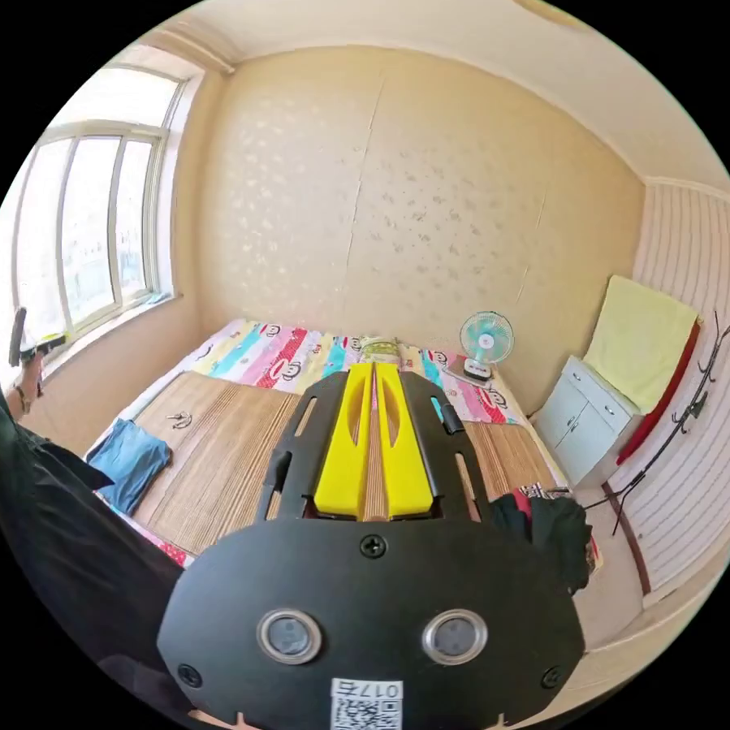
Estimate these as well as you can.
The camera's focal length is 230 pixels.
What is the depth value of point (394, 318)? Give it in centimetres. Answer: 176.4 centimetres
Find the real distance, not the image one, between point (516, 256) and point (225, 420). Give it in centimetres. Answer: 218.5 centimetres
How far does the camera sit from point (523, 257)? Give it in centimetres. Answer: 140.7 centimetres
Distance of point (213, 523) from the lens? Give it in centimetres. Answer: 54.1 centimetres
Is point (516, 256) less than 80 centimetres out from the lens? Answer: no
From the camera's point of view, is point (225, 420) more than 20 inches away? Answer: yes
